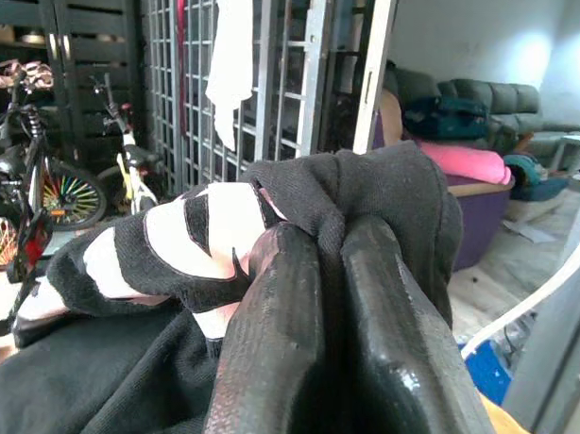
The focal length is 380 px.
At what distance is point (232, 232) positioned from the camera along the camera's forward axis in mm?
104

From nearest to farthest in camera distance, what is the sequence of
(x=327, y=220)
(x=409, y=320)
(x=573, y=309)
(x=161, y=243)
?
(x=409, y=320) < (x=327, y=220) < (x=161, y=243) < (x=573, y=309)

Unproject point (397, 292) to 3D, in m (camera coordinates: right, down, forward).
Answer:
(0.018, 0.013, 0.064)

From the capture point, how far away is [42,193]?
1402 millimetres

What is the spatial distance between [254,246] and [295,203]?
14 millimetres

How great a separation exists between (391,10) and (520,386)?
0.814 m

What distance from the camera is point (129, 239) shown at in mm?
115

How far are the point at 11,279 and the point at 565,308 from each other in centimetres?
135.8

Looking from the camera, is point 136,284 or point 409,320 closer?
point 409,320

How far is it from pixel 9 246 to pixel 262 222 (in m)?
1.406

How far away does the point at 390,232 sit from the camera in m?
0.089

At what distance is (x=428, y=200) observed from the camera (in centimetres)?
11.2

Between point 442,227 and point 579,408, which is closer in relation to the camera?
point 442,227

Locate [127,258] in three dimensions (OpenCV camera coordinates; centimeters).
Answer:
(-4.9, 1.2, 11.5)

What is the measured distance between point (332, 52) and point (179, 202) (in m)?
0.962

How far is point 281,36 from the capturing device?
1008 mm

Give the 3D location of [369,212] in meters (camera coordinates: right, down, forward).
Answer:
(0.021, -0.001, 0.101)

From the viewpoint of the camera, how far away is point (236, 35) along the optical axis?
43.11 inches

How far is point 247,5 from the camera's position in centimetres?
103.9

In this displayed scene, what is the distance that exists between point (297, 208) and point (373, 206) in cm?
2.3

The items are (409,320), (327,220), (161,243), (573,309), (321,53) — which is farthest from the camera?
(321,53)

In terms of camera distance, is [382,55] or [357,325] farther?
[382,55]

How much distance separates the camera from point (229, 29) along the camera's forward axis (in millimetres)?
1105
